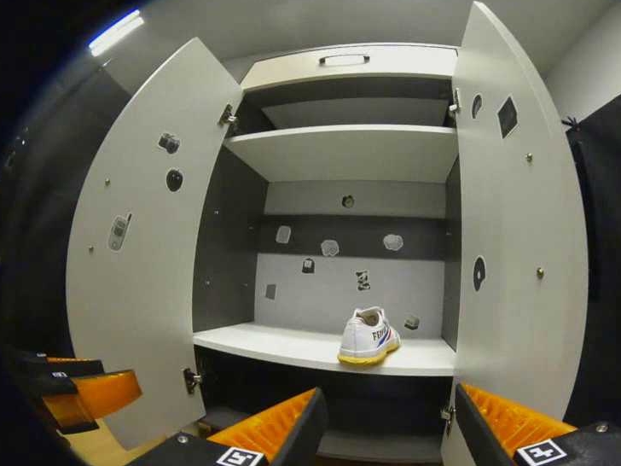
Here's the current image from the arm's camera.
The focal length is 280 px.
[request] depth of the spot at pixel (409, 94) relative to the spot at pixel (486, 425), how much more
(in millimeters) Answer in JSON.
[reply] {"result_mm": 460}
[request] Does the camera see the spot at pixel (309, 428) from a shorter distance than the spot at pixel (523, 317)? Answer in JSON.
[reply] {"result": true}
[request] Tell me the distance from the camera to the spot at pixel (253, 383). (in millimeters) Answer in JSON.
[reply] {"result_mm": 629}
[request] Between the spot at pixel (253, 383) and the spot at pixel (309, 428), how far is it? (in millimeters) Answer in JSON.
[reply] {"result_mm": 650}
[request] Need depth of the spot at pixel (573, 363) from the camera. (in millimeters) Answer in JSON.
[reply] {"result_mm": 82}
